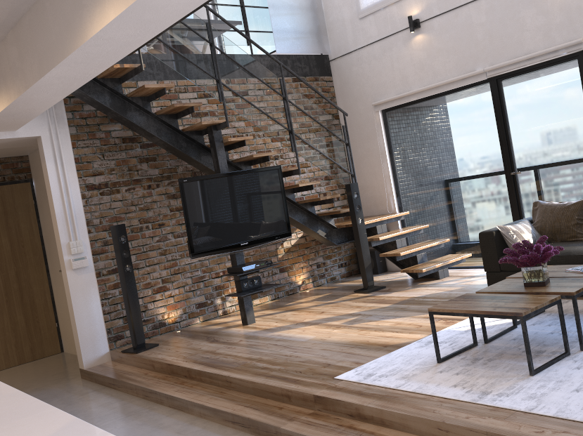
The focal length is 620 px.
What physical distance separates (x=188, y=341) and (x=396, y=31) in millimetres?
4314

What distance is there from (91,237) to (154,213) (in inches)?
28.7

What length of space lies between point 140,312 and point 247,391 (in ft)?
6.53

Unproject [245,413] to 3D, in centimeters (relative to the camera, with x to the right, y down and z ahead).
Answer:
(-29, 122, 392)

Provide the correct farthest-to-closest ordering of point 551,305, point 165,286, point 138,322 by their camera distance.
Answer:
1. point 165,286
2. point 138,322
3. point 551,305

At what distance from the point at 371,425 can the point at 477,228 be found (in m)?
4.17

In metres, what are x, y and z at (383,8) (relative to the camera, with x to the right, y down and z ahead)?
(1.11, -2.52, 7.48)

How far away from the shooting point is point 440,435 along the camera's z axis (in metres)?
3.03

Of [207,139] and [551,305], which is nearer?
[551,305]

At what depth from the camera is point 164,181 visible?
6.62m

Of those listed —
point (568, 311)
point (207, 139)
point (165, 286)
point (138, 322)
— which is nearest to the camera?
point (568, 311)

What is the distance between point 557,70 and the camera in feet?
20.0

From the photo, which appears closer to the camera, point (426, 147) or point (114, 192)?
point (114, 192)

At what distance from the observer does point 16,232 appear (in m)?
7.29

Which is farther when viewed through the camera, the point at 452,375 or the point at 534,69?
the point at 534,69

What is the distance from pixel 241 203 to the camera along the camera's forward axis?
606 centimetres

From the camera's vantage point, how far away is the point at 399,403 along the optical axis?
3348 millimetres

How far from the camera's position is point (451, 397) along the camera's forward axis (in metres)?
3.29

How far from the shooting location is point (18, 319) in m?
7.23

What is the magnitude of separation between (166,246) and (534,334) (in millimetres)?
3823

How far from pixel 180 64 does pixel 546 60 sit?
11.6 feet

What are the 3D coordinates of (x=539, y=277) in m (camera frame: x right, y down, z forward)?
(1.56, 0.37, 3.95)

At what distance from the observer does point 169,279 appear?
6.56 metres
